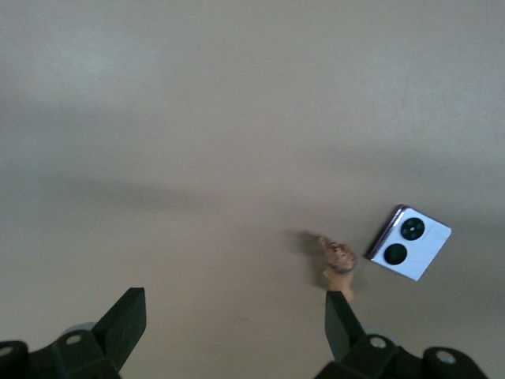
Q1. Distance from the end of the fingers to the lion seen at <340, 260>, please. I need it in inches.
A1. Roughly 8.4 in.

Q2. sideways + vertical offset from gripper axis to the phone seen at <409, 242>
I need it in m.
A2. 0.215 m right and 0.025 m down.

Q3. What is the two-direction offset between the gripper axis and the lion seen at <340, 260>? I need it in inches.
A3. 4.2 in right and 1.2 in down.

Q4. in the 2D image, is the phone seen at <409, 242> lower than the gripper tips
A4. No.

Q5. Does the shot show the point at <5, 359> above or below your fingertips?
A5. Below.

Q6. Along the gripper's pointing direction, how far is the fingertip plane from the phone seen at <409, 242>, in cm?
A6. Roughly 23.8 cm.

